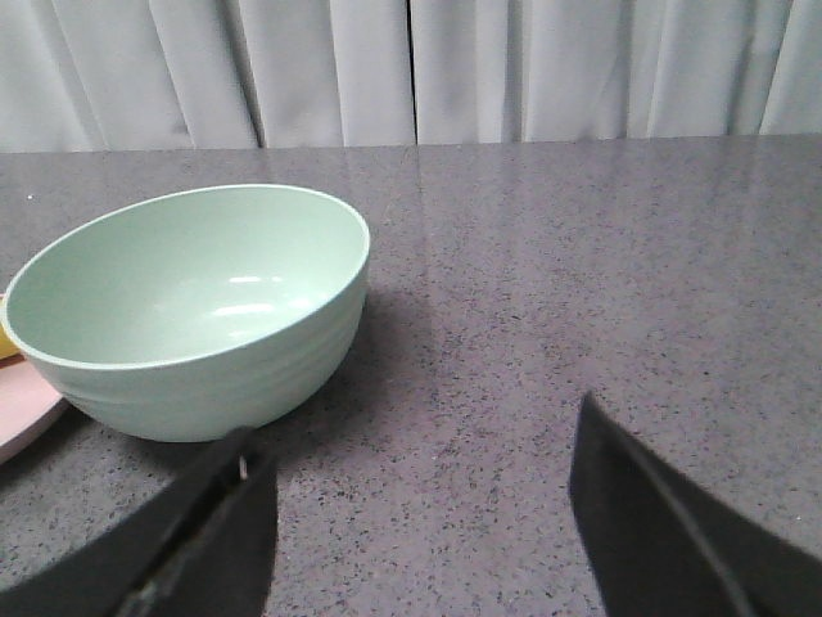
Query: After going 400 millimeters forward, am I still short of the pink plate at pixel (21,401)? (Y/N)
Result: N.
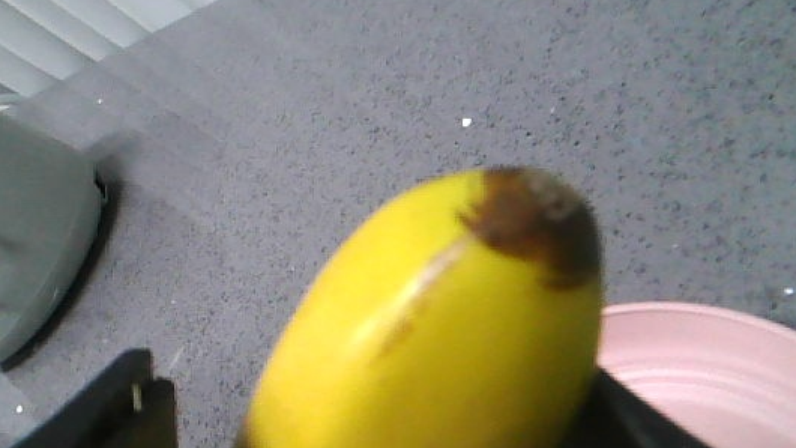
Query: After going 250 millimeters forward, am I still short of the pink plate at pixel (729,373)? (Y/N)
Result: N.
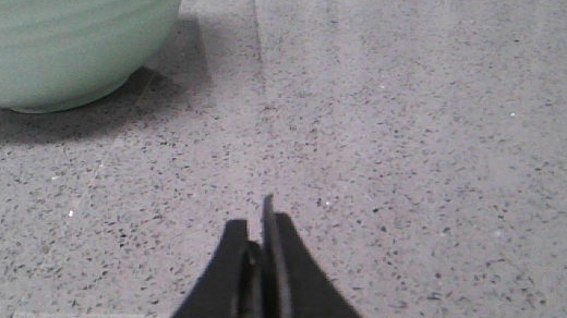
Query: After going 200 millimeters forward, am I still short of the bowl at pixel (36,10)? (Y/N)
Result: N.
